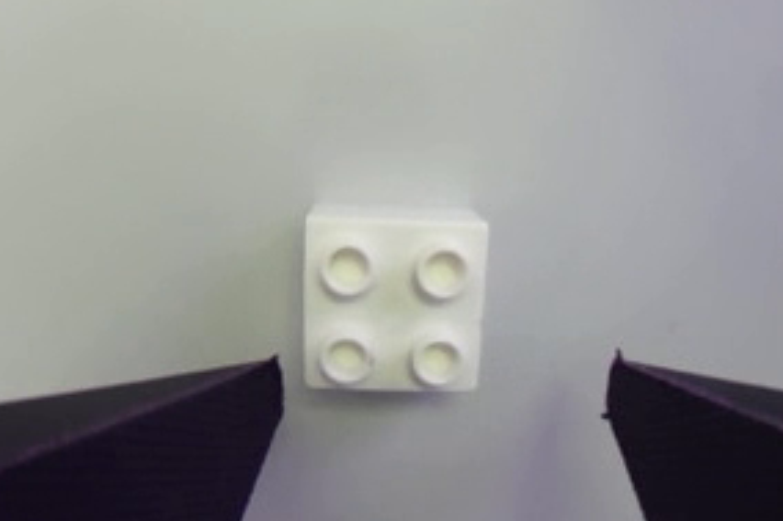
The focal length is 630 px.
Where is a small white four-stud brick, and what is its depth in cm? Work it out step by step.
Location: (401, 301)
Edge pixels: (304, 295), (483, 304)
Apparent span = sqrt((483 - 304)^2 + (304 - 295)^2) = 179 px
Physical span: about 3.5 cm
Depth = focal length * physical span / apparent span = 630 * 3.5 / 179 = 12.3 cm
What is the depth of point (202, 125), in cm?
11.8
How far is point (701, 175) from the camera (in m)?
0.13
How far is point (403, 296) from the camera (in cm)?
12.3
